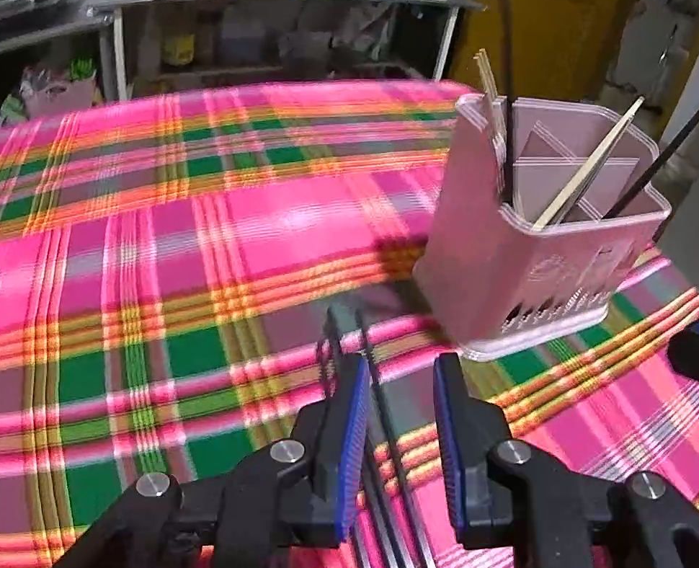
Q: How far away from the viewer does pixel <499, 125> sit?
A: roughly 21.1 cm
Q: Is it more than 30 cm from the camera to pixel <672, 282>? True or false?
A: true
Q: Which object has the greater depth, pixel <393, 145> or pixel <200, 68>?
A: pixel <200, 68>
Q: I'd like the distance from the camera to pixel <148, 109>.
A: roughly 47.6 cm
